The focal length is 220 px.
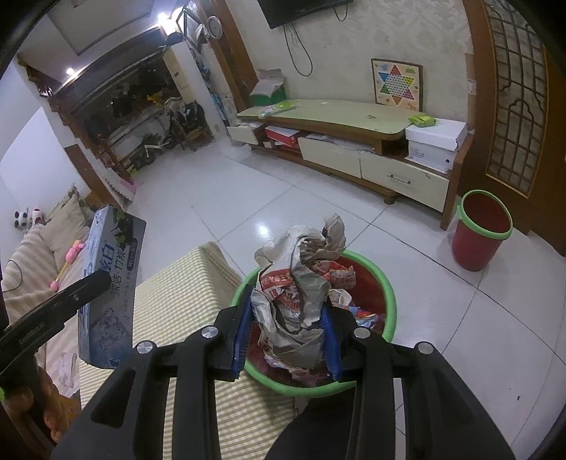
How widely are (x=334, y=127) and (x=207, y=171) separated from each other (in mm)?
1469

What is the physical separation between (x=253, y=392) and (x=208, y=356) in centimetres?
26.4

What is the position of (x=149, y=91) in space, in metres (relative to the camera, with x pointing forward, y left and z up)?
(2.726, 2.427, 2.712)

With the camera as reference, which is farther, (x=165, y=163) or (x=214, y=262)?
(x=165, y=163)

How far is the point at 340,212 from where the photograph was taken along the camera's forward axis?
3.573ft

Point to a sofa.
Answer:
(38, 255)

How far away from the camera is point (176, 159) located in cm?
283.3

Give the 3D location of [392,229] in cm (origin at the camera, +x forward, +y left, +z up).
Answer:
(92.0, -51.4, 4.8)

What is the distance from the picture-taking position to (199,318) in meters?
0.372

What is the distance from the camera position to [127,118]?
9.630 feet

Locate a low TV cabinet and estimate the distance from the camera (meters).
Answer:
[336, 120], 0.972 meters

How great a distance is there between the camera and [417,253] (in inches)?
31.33

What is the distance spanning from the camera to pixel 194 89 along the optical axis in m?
2.256

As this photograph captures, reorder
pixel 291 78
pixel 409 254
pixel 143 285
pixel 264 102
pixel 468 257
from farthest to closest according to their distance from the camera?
1. pixel 264 102
2. pixel 291 78
3. pixel 409 254
4. pixel 468 257
5. pixel 143 285

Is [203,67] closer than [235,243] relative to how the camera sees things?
No

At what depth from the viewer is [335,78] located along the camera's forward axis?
1.119m

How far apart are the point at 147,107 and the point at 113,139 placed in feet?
3.048

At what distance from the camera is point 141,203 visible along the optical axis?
214.6 centimetres

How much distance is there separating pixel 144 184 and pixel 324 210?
2.794 meters
